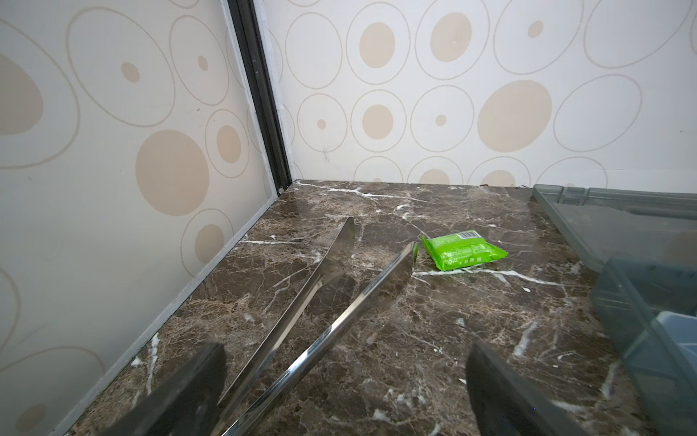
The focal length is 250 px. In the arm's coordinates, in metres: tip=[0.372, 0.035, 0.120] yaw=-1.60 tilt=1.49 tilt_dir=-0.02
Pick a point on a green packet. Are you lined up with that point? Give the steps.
Green packet: pixel (462, 249)
Going straight down, the gripper lands: below the picture
Error right in the picture ≈ 0.126 m
Error up in the picture ≈ 0.162 m
Picture right, in the arm's axes = (cos(yaw), sin(yaw)) = (cos(-1.60), sin(-1.60)) = (-0.029, -1.000)
Picture up, in the arm's axes = (-sin(yaw), cos(yaw)) = (1.000, -0.029)
Move = error right * picture right + error up * picture up = 0.126 * (-0.029, -1.000) + 0.162 * (1.000, -0.029) = (0.158, -0.131) m
Goal = tip + move = (0.372, 0.035) + (0.158, -0.131) = (0.530, -0.096) m
Length of the move = sqrt(0.158^2 + (-0.131)^2) = 0.205 m
Lined up (within 0.02 m)? 0.205 >= 0.02, so no
